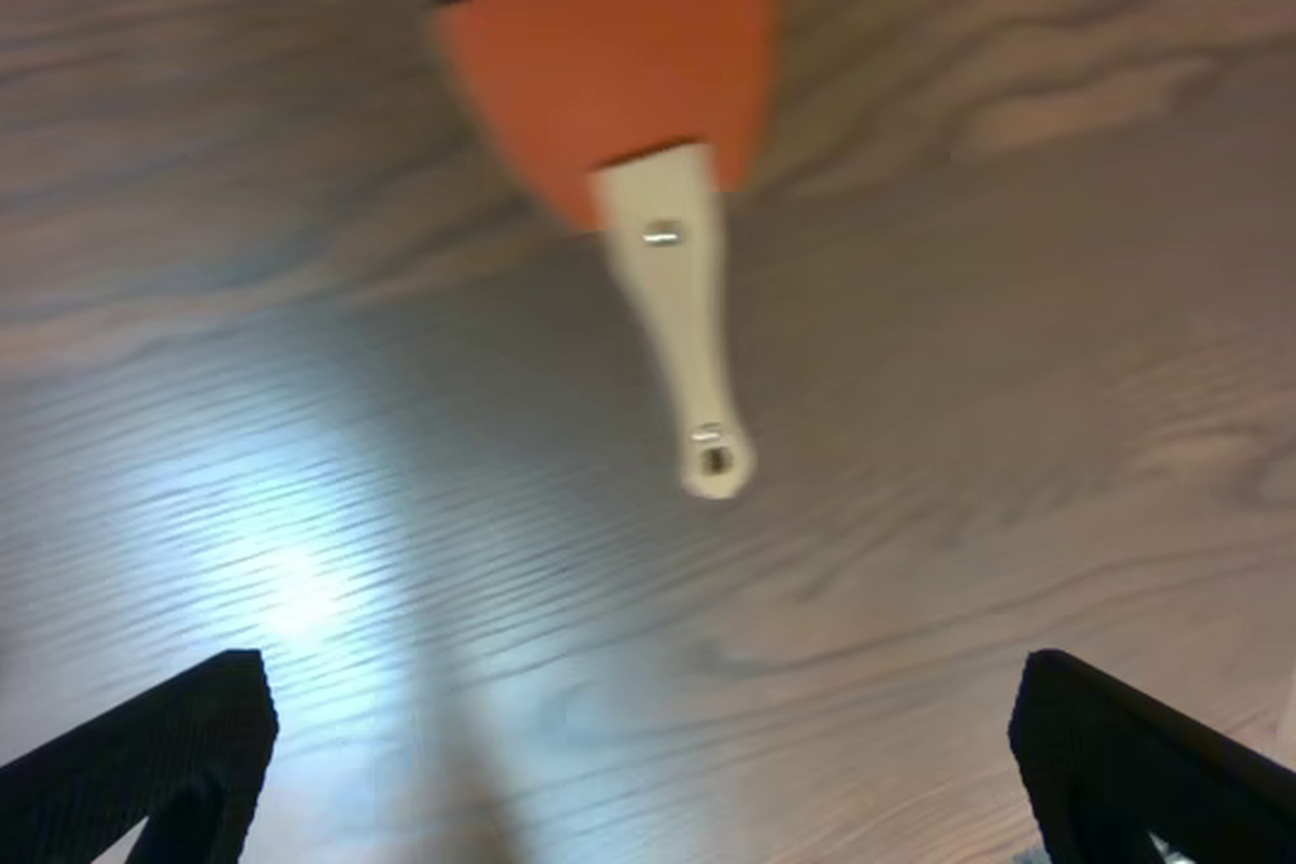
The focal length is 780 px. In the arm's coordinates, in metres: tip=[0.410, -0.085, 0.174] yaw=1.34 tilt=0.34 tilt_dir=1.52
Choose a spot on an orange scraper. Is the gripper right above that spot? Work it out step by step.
Orange scraper: at (613, 85)
Where the gripper would land: (458, 341)
Offset right in the picture ≈ 0.048 m
Offset up in the picture ≈ 0.079 m
Picture right, in the arm's axes = (cos(yaw), sin(yaw)) = (cos(1.34), sin(1.34)) = (0.229, 0.973)
Picture up, in the arm's axes = (-sin(yaw), cos(yaw)) = (-0.973, 0.229)
Move = offset right * picture right + offset up * picture up = 0.048 * (0.229, 0.973) + 0.079 * (-0.973, 0.229) = (-0.066, 0.065) m
Target = tip + move = (0.410, -0.085) + (-0.066, 0.065) = (0.344, -0.020) m
Length of the move = sqrt((-0.066)^2 + 0.065^2) = 0.093 m
Lined up (within 0.02 m)? 0.093 >= 0.02, so no
